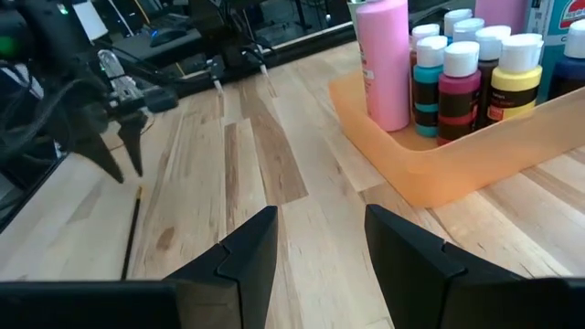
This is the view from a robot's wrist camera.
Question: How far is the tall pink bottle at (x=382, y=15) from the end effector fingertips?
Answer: 23.9 centimeters

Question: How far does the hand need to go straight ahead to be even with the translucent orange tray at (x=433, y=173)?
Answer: 10.7 centimeters

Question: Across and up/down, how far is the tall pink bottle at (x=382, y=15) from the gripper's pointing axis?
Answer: 6.8 centimeters right / 9.0 centimeters up

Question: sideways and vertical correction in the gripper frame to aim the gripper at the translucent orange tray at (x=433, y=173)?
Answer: 9.0 centimeters right / 2.7 centimeters down

